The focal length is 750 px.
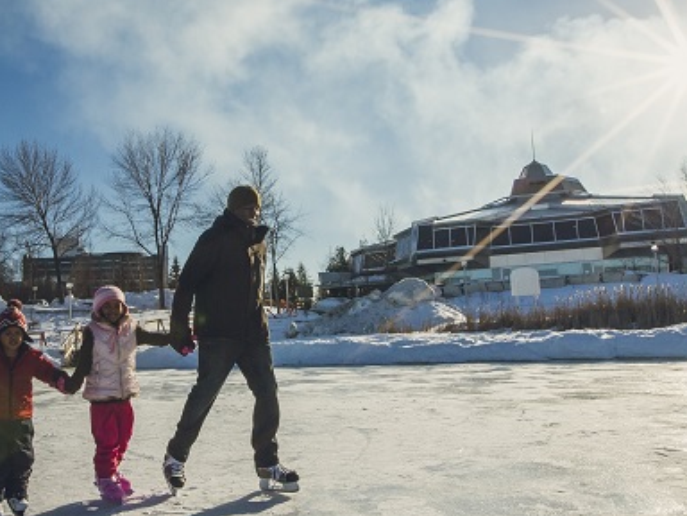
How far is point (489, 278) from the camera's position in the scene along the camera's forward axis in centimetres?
4054

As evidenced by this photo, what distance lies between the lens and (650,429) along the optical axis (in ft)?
17.6

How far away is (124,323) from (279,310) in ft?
100

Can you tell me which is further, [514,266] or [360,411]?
[514,266]

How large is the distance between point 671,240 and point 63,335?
30886 mm

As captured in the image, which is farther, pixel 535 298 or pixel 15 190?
pixel 15 190

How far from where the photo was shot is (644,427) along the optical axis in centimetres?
546

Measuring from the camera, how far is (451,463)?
4.43m

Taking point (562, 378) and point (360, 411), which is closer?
point (360, 411)

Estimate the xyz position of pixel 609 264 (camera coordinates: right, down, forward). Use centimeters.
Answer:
(1315, 32, 3847)

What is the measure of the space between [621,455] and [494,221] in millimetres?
39899

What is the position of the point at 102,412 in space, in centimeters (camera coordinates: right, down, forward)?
(-124, 79, 377)

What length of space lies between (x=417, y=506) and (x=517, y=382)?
5.97 meters

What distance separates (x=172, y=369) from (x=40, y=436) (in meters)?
8.23

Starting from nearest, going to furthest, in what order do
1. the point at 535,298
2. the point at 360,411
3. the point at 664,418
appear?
the point at 664,418
the point at 360,411
the point at 535,298

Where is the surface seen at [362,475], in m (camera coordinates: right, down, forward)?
(0.10, 1.20, 4.16)

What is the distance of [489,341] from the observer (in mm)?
13848

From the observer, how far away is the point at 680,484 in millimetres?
3689

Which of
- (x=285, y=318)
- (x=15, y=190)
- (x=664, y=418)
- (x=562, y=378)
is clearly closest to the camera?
(x=664, y=418)

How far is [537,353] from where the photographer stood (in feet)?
42.7

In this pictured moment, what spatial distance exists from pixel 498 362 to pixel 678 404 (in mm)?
6006

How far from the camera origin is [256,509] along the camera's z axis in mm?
3445

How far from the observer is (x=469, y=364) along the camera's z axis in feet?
40.8
